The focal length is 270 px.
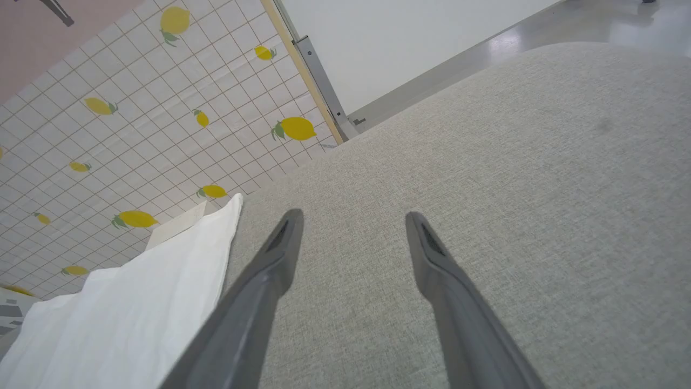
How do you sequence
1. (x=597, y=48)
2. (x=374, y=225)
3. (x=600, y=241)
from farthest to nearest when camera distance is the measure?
1. (x=597, y=48)
2. (x=374, y=225)
3. (x=600, y=241)

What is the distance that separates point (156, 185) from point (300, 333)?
2.701ft

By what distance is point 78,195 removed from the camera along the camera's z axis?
0.735 m

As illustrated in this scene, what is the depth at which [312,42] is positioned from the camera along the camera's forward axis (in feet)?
2.658

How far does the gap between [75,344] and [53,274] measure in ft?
3.246

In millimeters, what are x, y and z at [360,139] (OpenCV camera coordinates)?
(17, -64, 318)

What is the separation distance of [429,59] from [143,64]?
0.847 metres

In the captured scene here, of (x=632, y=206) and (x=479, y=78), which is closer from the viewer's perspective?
(x=632, y=206)

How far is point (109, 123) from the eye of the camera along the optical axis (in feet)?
2.132

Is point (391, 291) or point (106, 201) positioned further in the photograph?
point (106, 201)

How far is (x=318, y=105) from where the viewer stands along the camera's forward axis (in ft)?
2.448

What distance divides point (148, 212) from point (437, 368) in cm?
96.7

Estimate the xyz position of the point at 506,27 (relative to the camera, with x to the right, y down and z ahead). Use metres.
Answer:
(0.571, -0.587, 0.925)

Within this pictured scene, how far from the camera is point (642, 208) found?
0.136 metres

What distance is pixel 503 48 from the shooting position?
3.179 feet

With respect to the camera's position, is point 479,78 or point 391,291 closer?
point 391,291

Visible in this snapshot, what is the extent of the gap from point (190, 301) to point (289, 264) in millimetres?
186

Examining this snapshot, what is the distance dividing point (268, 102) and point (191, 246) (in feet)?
1.702

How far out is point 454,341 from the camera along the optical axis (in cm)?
6.3

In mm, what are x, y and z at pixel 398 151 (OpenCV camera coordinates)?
(50, -40, 254)

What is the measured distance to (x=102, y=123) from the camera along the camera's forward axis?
2.114 ft

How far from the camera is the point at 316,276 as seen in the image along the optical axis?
0.185 m

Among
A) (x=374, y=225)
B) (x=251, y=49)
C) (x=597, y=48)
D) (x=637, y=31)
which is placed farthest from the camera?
(x=637, y=31)
